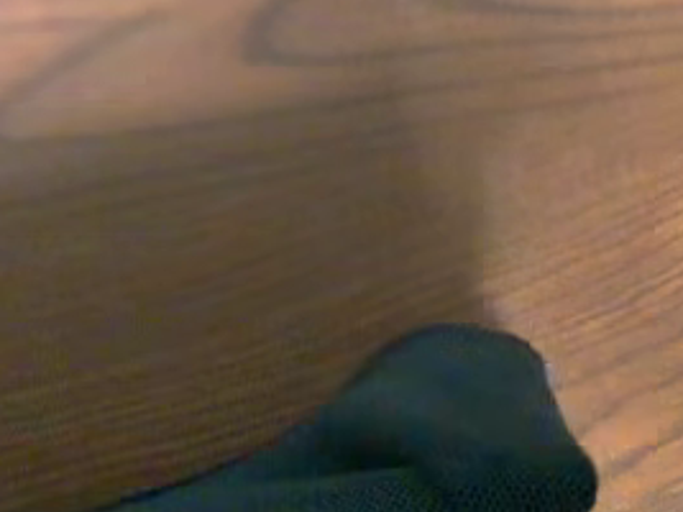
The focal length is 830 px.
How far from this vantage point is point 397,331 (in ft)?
1.265

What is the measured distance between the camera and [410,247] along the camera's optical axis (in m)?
0.392

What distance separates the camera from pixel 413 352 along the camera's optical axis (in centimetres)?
37.7

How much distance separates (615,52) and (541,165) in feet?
0.234

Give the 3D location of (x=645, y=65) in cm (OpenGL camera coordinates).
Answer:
(15.3, 9.6, -40.3)

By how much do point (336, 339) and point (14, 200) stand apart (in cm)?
15.8

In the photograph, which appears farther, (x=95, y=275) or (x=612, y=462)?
(x=95, y=275)

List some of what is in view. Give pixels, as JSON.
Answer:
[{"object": "cloth", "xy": [438, 446]}]

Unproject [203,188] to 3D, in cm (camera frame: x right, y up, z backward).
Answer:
(-6.2, 3.1, -40.3)

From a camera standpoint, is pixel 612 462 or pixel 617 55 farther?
pixel 617 55

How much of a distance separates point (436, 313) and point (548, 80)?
0.129m

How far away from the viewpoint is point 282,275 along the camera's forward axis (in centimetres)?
39.3

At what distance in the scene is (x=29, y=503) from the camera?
38.1 centimetres

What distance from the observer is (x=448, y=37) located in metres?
0.410

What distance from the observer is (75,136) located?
0.410 metres

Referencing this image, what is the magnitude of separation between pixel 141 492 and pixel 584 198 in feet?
0.797

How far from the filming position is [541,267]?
387 millimetres
